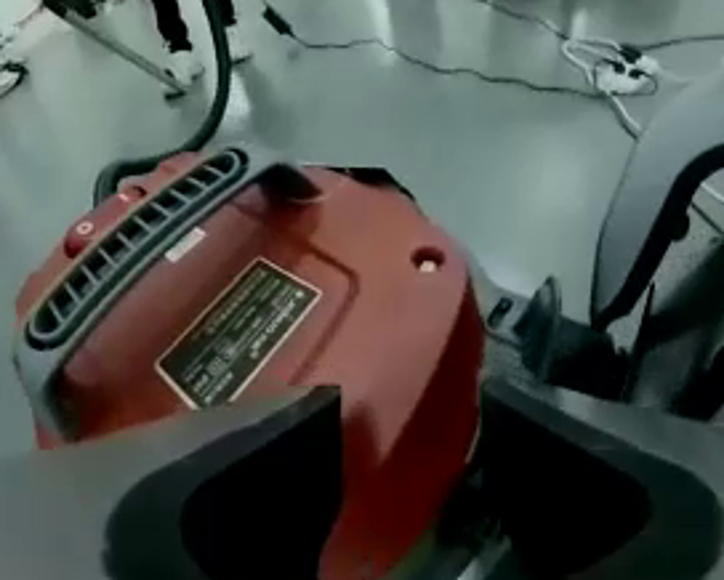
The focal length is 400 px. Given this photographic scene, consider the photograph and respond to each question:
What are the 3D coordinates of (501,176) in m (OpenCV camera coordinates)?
(0.284, -0.225, 0.761)

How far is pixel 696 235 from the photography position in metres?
0.563

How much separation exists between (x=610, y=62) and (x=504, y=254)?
2.701ft

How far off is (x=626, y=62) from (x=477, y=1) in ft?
2.493

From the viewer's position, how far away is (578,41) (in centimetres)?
102.5

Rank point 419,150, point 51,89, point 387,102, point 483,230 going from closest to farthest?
point 483,230 → point 419,150 → point 387,102 → point 51,89

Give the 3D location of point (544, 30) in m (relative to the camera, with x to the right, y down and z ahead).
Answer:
(0.626, -0.883, 1.101)

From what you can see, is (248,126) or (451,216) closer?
(451,216)

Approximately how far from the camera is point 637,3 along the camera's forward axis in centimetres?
113.5

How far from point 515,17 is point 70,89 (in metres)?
2.061

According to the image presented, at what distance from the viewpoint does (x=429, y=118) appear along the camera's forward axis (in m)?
0.923

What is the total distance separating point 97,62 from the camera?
1.769 m

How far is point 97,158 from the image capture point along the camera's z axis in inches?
44.40

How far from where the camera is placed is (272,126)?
40.61 inches

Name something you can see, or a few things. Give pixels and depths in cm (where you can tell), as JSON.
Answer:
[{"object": "round red vacuum cleaner", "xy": [264, 312]}, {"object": "grey floor", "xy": [445, 107], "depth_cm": 93.4}]

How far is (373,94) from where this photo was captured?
103.7cm

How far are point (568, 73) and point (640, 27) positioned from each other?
51.9 centimetres

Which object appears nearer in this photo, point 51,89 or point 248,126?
point 248,126
